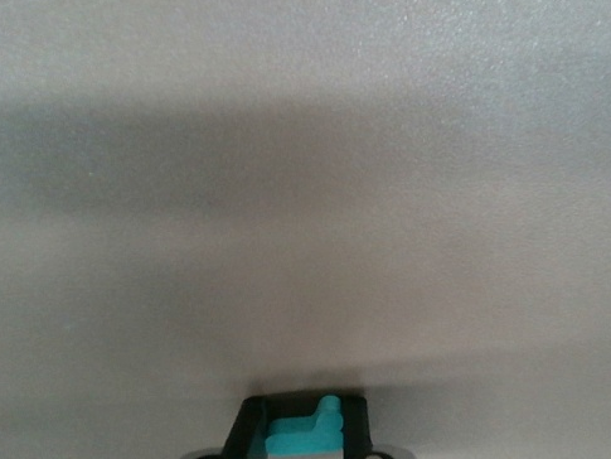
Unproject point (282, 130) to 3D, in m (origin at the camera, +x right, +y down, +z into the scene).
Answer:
(-0.006, -0.026, 0.130)

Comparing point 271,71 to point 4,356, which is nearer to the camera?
point 271,71

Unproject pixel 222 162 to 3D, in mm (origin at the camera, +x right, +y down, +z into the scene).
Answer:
(-22, -18, 133)

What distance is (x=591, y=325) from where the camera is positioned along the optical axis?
14.4 centimetres

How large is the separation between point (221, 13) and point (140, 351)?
99mm

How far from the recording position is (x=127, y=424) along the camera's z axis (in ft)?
0.52

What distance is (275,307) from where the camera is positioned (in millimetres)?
145

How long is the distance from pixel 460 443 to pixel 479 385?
23 mm

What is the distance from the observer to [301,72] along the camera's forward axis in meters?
0.13

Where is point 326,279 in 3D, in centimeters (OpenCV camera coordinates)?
(0.6, 1.4, 14.2)

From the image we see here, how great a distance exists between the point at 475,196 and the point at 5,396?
0.511ft

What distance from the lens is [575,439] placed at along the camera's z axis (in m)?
0.16

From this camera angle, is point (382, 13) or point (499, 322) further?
point (499, 322)

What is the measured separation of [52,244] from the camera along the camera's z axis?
0.463 feet

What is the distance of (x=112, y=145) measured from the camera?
0.13m

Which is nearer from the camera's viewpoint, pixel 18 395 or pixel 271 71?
pixel 271 71

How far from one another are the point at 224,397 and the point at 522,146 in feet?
0.38

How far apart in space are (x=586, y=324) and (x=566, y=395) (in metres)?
0.03

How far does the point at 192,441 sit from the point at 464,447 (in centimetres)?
9.0

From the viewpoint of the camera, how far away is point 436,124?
128mm

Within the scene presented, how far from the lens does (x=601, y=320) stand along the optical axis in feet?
0.47
